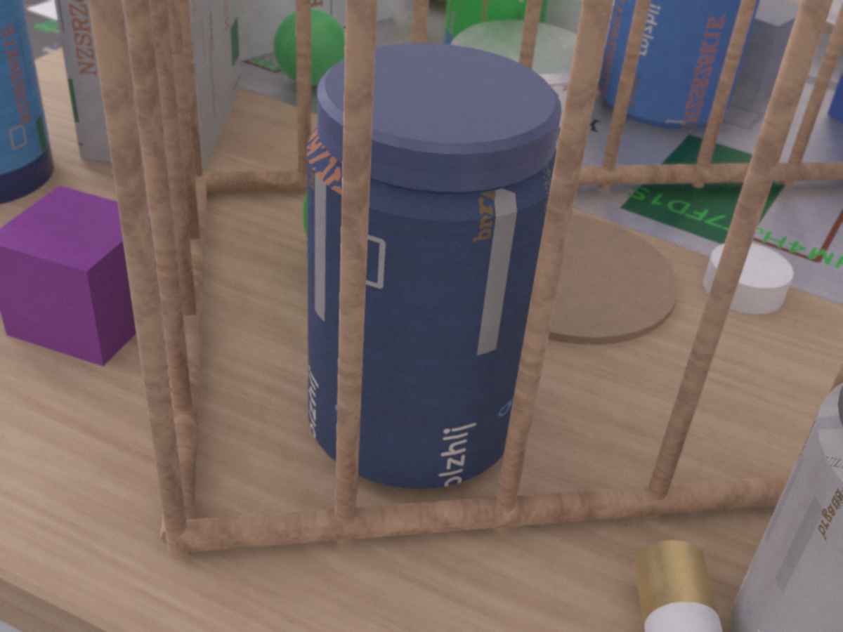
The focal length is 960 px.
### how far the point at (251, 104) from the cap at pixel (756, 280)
About 28.9 cm

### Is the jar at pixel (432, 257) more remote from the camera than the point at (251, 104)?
Nope

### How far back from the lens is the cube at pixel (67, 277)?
About 33.6 cm

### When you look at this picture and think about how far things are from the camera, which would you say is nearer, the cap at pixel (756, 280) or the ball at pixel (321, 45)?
The cap

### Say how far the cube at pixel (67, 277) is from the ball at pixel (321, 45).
About 24.9 cm

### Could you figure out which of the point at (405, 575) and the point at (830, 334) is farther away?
The point at (830, 334)

